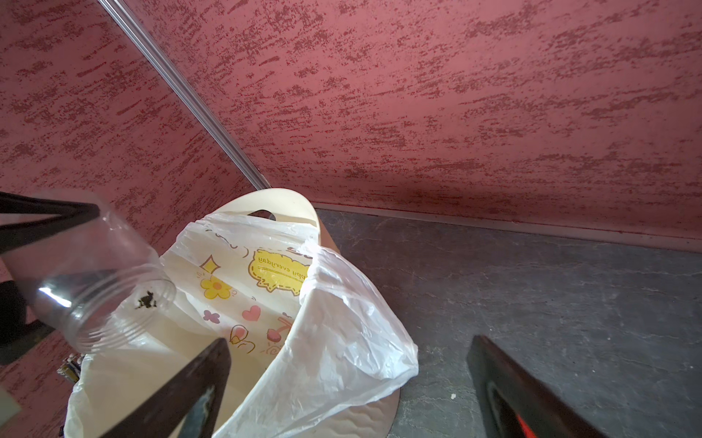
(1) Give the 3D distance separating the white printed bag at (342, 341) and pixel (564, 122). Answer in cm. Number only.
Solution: 37.5
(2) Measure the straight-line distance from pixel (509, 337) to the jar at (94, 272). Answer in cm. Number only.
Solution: 46.8
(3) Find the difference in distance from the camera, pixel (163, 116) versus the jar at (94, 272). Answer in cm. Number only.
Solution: 48.6
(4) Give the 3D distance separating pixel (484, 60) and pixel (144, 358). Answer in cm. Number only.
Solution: 51.0
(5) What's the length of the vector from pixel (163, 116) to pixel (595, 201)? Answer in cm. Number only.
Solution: 94.0
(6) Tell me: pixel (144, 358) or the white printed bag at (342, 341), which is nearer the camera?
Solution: white printed bag at (342, 341)
